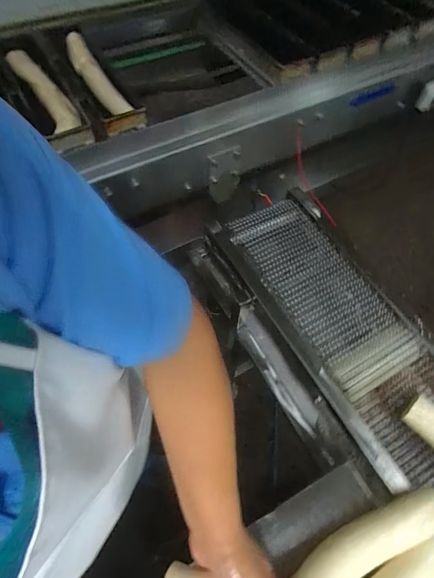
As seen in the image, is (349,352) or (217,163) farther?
(217,163)

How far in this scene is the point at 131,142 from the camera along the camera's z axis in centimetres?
72.3

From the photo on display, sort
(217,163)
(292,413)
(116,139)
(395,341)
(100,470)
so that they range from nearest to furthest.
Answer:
(100,470) < (395,341) < (292,413) < (116,139) < (217,163)

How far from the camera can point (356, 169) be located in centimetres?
144.6

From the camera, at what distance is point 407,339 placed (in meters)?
0.546

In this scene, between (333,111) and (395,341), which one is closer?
(395,341)

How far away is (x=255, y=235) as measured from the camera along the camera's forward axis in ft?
2.146

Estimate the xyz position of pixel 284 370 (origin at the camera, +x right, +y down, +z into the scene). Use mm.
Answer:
(145, 175, 705)

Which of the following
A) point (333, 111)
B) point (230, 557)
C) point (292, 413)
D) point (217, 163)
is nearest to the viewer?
point (230, 557)

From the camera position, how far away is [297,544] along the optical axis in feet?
1.343

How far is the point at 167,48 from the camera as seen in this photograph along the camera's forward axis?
1.103 metres

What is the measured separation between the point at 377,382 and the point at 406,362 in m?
0.062

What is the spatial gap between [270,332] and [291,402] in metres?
0.151

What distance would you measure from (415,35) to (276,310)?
865 mm

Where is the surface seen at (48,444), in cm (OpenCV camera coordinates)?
(-9.2, 8.5, 18.3)

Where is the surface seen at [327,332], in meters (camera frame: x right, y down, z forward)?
(0.185, 0.074, 0.550)

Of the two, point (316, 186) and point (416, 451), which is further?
point (316, 186)

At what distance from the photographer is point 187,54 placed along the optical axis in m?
1.094

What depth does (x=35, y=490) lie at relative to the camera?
0.175m

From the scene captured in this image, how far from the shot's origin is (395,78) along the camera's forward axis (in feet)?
2.920

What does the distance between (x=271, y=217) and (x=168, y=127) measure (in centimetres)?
30.4

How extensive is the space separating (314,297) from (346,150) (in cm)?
111.0

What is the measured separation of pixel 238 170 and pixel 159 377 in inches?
25.53
